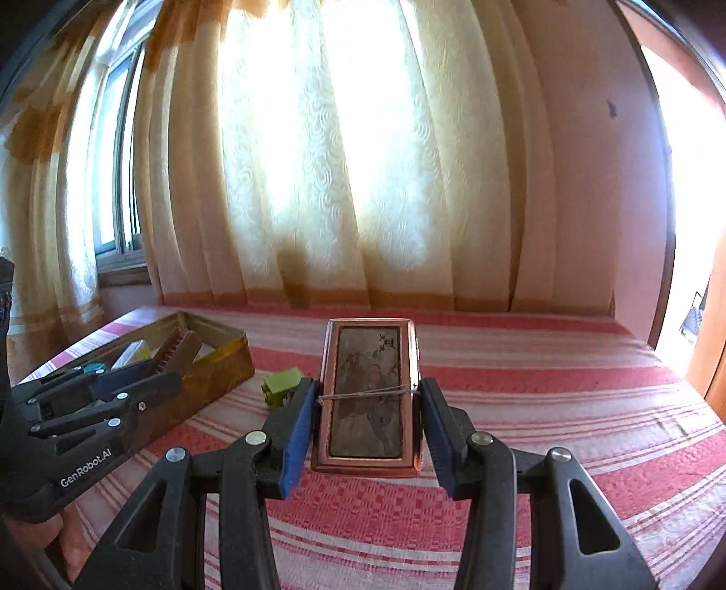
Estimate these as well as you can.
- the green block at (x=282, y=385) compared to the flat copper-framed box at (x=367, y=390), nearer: The flat copper-framed box.
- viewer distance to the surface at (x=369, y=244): 475 mm.
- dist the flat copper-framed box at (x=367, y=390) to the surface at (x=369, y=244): 394 mm.
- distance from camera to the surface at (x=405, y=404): 105 mm.
